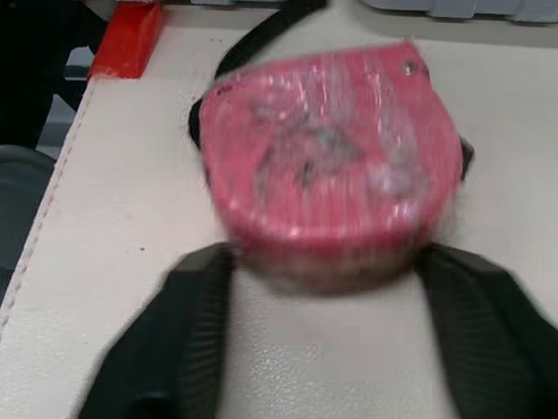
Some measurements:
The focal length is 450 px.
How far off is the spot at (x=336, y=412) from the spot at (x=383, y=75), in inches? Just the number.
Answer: 2.9
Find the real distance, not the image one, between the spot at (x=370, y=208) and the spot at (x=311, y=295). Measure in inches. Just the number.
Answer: 1.0
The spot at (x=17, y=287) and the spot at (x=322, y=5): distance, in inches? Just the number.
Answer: 4.6
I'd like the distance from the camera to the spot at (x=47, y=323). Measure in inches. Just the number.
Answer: 3.7
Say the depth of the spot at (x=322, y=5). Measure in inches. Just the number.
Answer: 5.5
